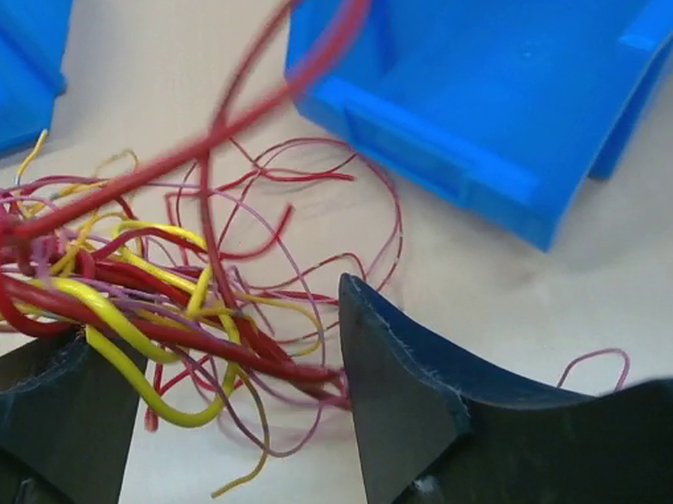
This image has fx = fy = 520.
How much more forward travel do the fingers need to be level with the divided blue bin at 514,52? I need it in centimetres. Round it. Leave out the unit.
19
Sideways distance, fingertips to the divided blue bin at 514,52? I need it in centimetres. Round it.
15 right
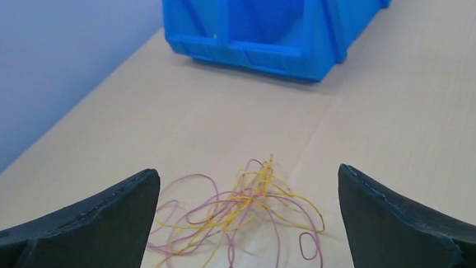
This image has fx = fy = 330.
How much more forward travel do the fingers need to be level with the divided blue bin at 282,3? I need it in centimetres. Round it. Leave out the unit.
41
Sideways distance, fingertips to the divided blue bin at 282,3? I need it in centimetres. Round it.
5 right
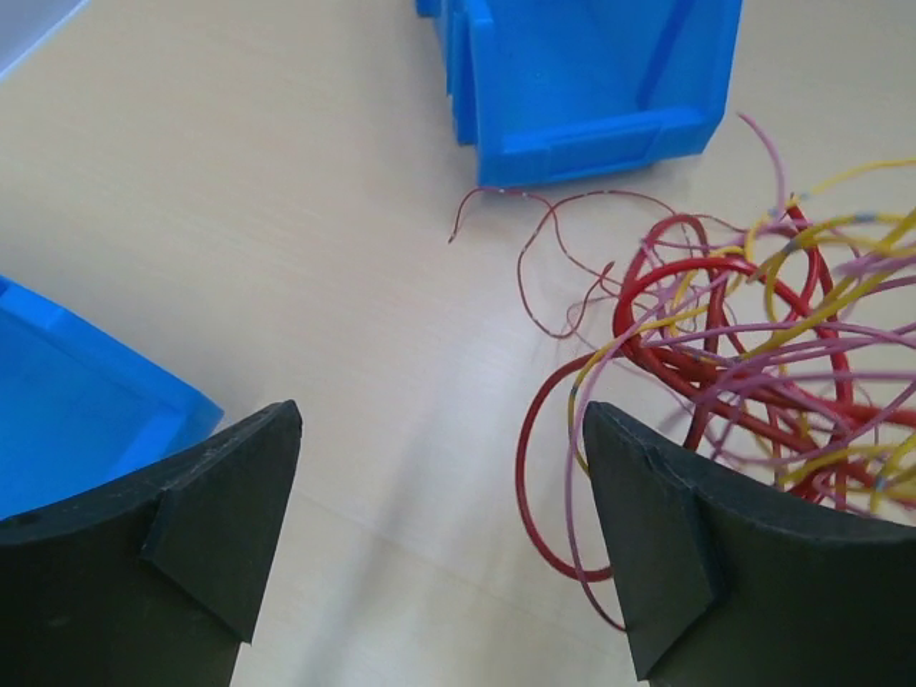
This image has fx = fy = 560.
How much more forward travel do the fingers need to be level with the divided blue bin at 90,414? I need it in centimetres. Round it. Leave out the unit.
9
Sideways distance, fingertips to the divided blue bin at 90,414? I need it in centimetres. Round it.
20 left
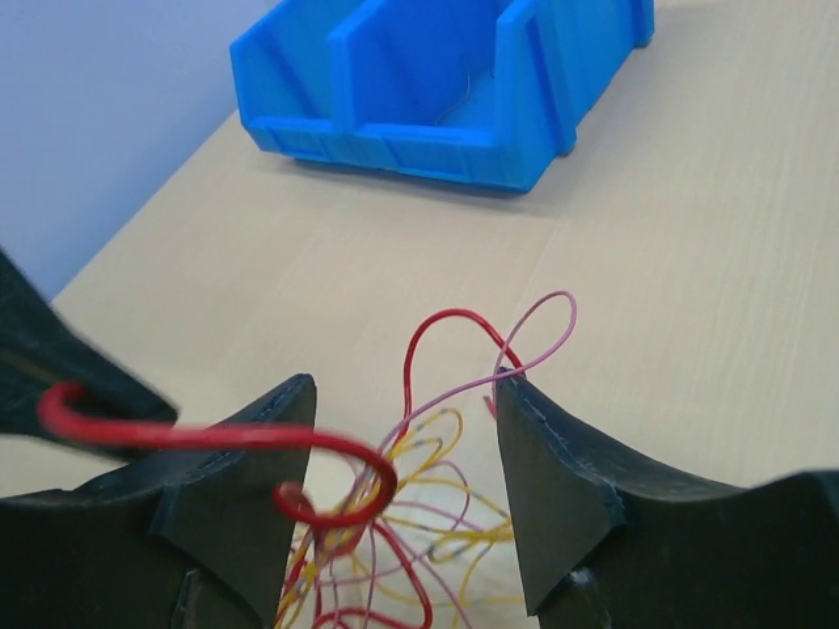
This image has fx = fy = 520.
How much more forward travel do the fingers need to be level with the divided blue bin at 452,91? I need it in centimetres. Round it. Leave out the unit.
37
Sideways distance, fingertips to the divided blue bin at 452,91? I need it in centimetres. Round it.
3 right
